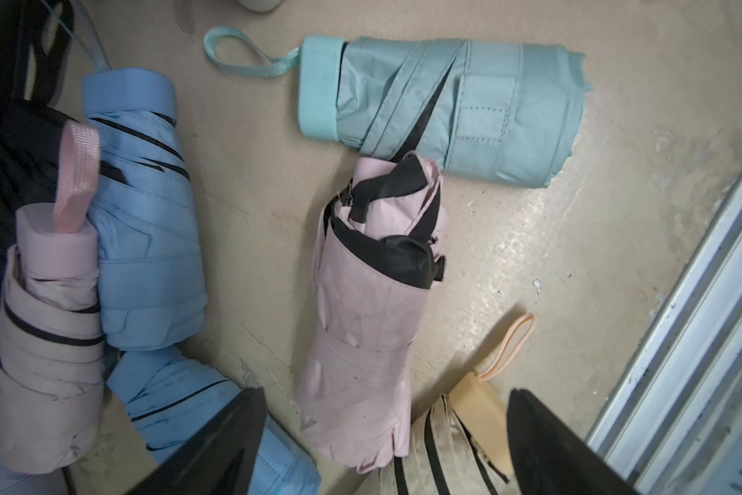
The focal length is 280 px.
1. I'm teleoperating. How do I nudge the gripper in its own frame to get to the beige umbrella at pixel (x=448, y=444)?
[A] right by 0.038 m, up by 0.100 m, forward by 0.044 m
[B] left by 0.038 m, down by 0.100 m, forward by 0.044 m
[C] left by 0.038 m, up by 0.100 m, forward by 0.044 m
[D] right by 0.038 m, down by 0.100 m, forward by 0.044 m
[D] right by 0.038 m, down by 0.100 m, forward by 0.044 m
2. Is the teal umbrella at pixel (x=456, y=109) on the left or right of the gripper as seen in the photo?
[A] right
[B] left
[A] right
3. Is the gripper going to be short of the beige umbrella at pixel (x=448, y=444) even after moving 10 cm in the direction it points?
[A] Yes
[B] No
[B] No
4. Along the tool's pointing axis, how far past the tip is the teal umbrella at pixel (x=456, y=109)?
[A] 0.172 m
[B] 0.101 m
[B] 0.101 m
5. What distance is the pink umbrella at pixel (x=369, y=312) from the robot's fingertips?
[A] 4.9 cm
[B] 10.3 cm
[A] 4.9 cm
